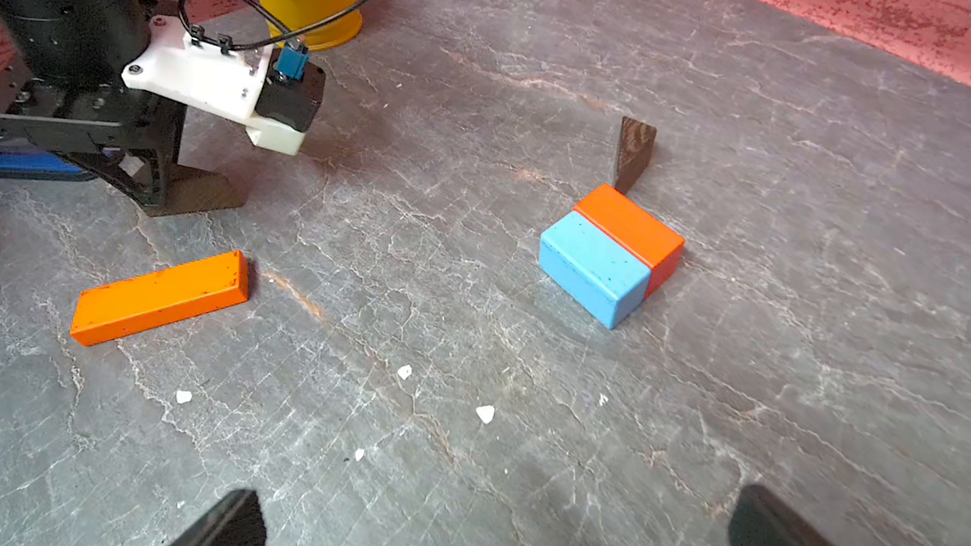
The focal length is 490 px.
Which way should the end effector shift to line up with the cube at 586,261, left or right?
Right.
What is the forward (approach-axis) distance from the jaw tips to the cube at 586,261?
17.3 cm.
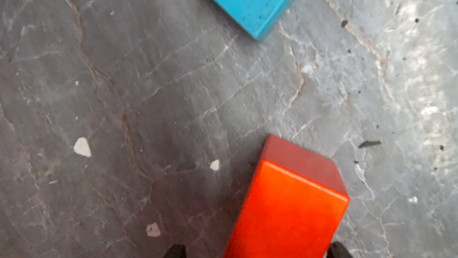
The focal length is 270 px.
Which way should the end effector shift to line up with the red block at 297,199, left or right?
Right.
